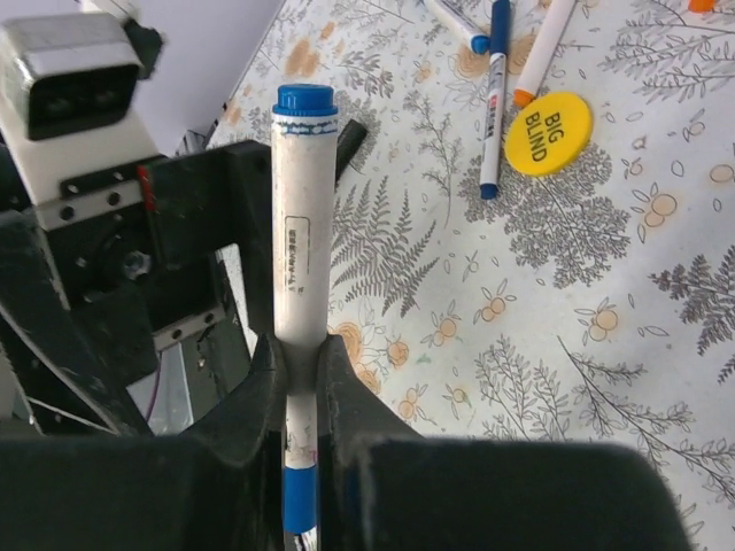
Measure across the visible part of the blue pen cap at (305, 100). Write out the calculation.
True span ≈ 1.2 cm
Endpoints: (278, 100), (333, 100)
Apparent span = 333 - 278 = 55 px
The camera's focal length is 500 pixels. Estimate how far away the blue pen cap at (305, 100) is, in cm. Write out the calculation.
Depth = focal length * true span / apparent span = 500 * 1.2 / 55 = 10.9 cm
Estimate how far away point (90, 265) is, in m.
0.218
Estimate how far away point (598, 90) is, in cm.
27.2
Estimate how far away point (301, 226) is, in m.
0.119
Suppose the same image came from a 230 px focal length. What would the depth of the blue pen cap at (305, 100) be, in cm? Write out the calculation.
Depth = focal length * true span / apparent span = 230 * 1.2 / 55 = 5.0 cm
